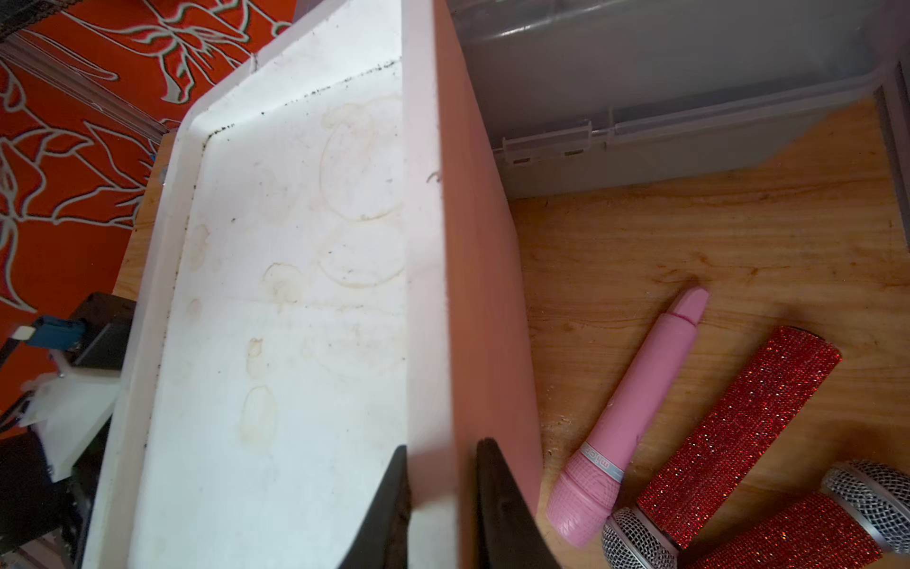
What is the Euclidean distance from the gripper fingertips to the pink microphone at pixel <586, 489>? Use a full sentence. The straight-line distance between the gripper tips and the pink microphone at pixel <586, 489> is 23.2cm.
The red glittery cylinder at pixel <778, 380>: still ahead of the fingertips after they advance 20cm in the direction they face? Answer yes or no. No
how much to nudge the hand left or right for the red glittery cylinder at pixel <778, 380>
Use a full sentence. The lateral move that lines the hand up with the red glittery cylinder at pixel <778, 380> is 25.4cm to the right.
